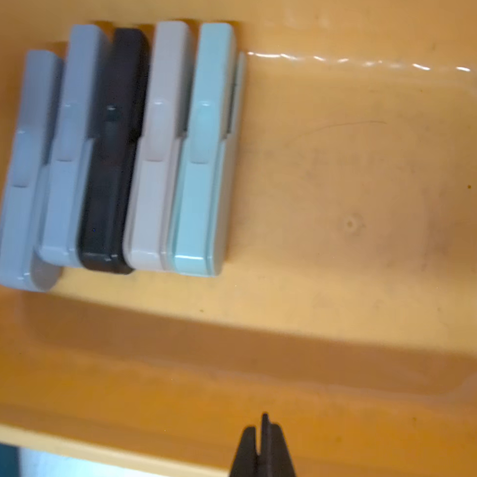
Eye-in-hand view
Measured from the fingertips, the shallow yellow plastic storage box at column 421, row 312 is 14.7 centimetres away.
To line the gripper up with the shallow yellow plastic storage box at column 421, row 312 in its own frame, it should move 9.3 centimetres to the right and 3.4 centimetres down.
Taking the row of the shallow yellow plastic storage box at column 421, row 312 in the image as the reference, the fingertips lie below it.
